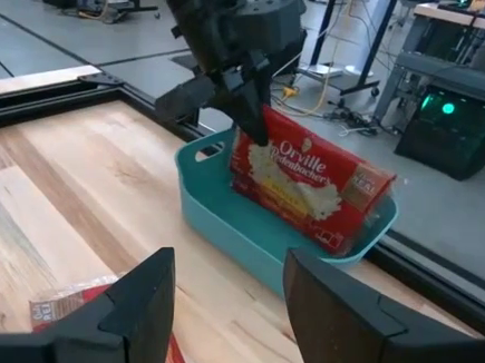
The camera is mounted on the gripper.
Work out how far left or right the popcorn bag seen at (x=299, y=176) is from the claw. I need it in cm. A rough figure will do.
10 centimetres to the right

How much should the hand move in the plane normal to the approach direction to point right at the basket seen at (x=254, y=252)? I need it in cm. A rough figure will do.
4 centimetres to the right, then 10 centimetres down

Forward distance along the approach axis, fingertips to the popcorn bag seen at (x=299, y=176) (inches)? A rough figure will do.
11 inches

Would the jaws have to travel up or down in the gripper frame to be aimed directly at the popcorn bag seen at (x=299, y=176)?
down

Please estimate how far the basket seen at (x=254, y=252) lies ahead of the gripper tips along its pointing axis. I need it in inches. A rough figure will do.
8 inches

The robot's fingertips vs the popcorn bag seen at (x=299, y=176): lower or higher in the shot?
lower

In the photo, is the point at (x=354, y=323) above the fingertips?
no

